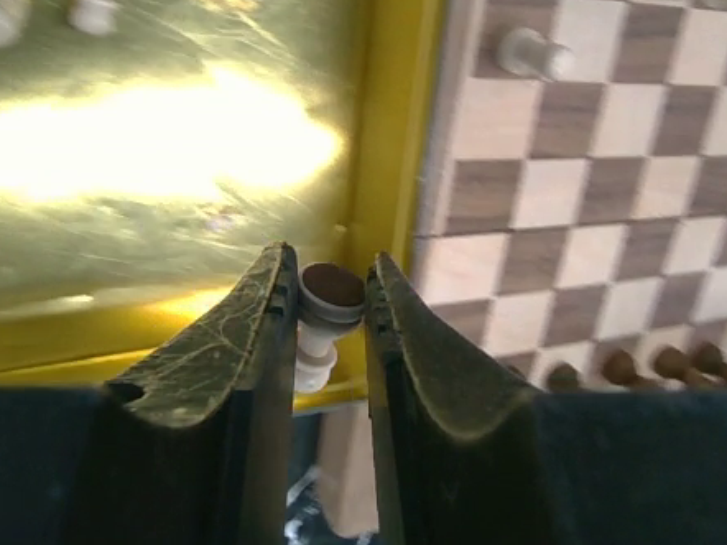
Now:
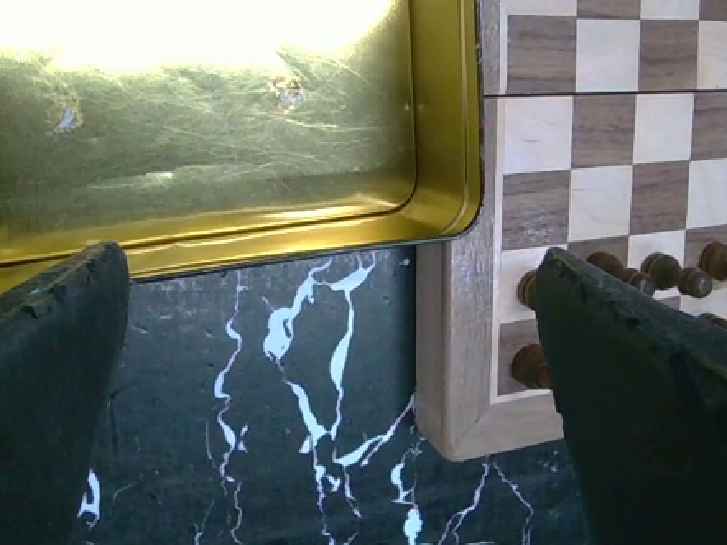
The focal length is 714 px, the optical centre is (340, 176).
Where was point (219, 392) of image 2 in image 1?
hidden
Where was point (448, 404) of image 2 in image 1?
[343, 495]
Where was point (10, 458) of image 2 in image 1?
on the gripper
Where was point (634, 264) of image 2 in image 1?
[537, 374]
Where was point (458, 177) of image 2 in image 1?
hidden
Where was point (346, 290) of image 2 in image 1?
hidden
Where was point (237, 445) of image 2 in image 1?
hidden
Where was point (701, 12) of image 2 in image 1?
[651, 148]
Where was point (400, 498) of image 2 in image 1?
out of view
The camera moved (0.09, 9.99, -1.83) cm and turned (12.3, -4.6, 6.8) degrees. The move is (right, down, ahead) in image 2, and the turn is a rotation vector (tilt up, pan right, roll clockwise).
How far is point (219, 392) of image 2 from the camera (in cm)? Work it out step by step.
Same point in image 1: hidden, so can't triangulate
Depth by eye ≈ 26.8 cm
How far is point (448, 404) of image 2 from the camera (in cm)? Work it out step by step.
Same point in image 1: (343, 495)
Lens distortion: small
With the camera's turn undone = (343, 495) rotated by (-12.3, 4.6, -6.8) degrees = (458, 698)
Shift in y = 698 - 404 = 294 px
Pixels from centre = 698 - 176 = 522 px
Depth = (focal length × move down - pixels from centre × move ahead) / shift = (714 × 9.99 - 522 × (-1.83)) / 294 = (7132.86 - (-955.26)) / 294 = 8088.12 / 294 = 27.5 cm
